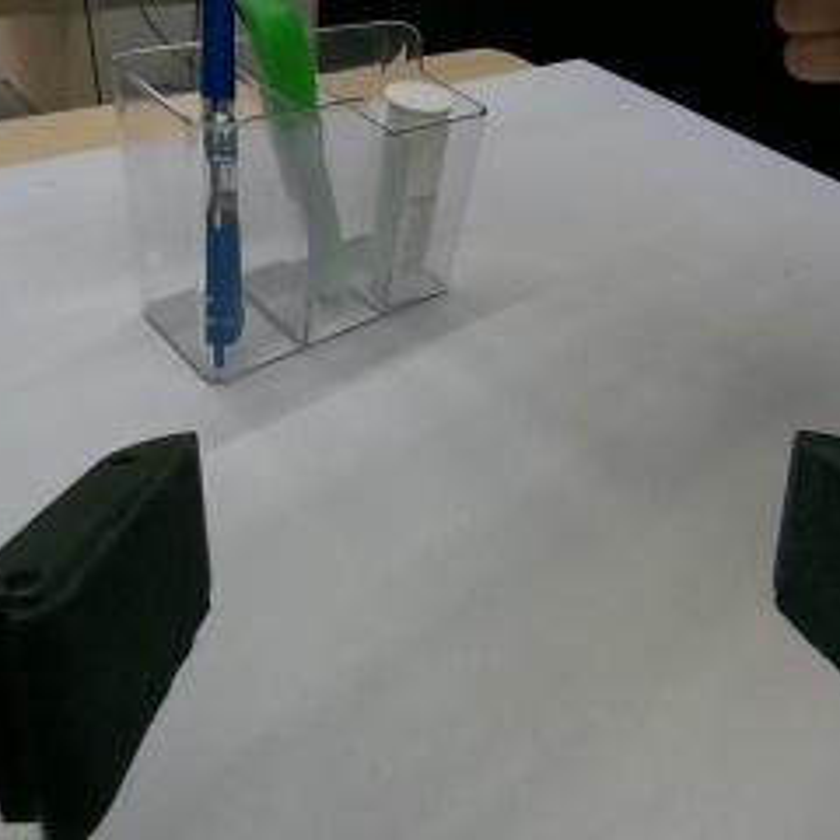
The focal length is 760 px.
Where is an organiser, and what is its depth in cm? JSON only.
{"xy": [355, 162], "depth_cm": 26.1}
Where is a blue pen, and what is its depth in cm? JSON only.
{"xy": [218, 131], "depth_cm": 21.9}
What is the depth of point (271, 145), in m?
0.234
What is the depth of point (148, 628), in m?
0.081
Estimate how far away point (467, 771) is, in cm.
19.5
